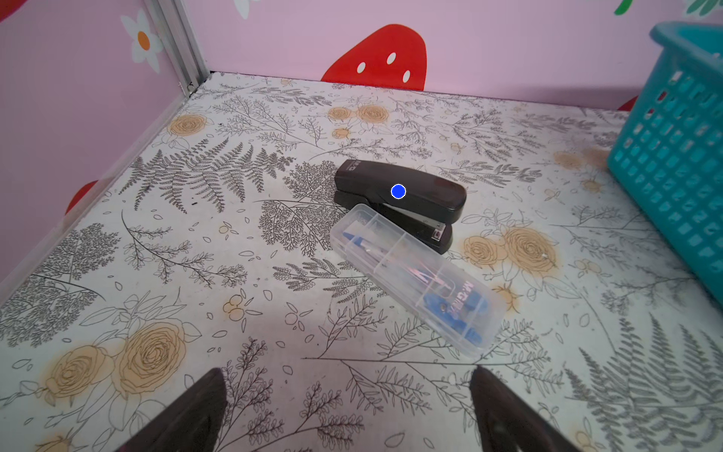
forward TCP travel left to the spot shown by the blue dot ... 11.8 cm
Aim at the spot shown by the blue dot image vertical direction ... up
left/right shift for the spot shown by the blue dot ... 3.8 cm to the right
